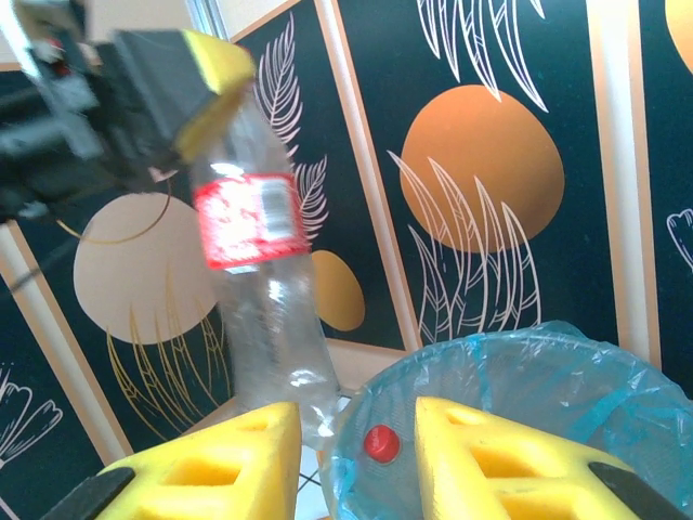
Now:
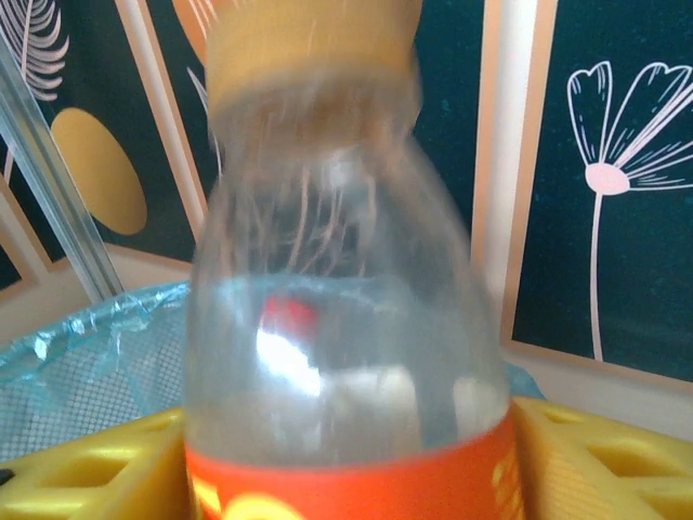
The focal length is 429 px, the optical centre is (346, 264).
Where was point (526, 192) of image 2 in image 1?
[652, 287]
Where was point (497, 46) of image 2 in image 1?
[615, 205]
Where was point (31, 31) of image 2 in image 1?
[304, 209]
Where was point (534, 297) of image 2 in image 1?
[675, 360]
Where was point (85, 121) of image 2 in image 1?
[329, 258]
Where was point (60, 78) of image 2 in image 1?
[317, 233]
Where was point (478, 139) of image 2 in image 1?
[611, 256]
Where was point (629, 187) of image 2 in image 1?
out of view
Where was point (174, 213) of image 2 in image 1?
[387, 314]
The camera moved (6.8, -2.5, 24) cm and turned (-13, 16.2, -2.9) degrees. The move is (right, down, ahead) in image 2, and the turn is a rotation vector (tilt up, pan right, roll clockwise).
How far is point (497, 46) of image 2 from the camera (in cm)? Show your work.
In image 1: (615, 205)
Lens distortion: small
With the camera's turn undone = (615, 205) rotated by (13, -16.2, 2.9) degrees = (481, 125)
Parallax in y = 125 - 46 = 79 px
Pixels from centre = 125 - 264 = -139 px
Depth = (focal length * move down - pixels from centre * move ahead) / parallax = (429 * (-2.5) - (-139) * 24) / 79 = (-1072.5 - (-3336)) / 79 = 2263.5 / 79 = 28.7 cm
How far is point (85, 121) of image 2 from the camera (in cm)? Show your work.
In image 1: (329, 258)
Lens distortion: small
With the camera's turn undone = (329, 258) rotated by (13, -16.2, 2.9) degrees = (203, 151)
Parallax in x = 203 - 85 = 118 px
Pixels from centre = 203 - 346 = -143 px
Depth = (focal length * move right - pixels from centre * move ahead) / parallax = (429 * 6.8 - (-143) * 24) / 118 = (2917.2 - (-3432)) / 118 = 6349.2 / 118 = 53.8 cm
